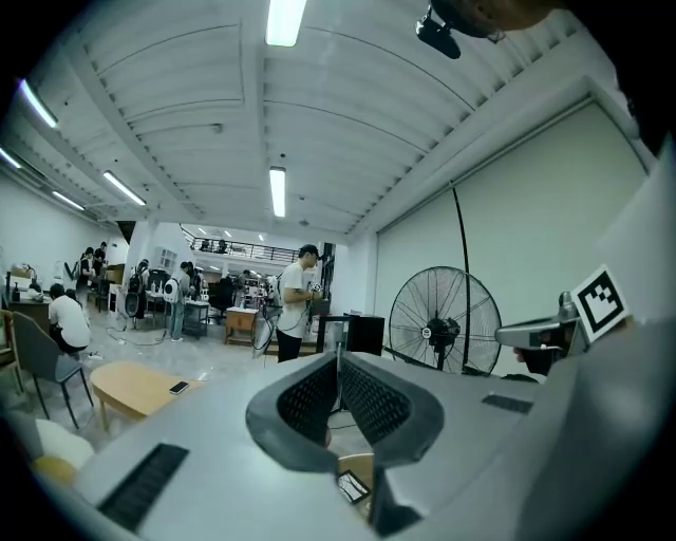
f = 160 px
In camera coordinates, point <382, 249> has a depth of 9.8ft.
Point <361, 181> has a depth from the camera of 7.2ft.
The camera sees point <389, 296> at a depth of 8.6ft.
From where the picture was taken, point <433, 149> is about 4.6ft away.
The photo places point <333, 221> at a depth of 11.7ft.
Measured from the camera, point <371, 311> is 9.8ft away.
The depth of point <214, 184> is 7.2ft.
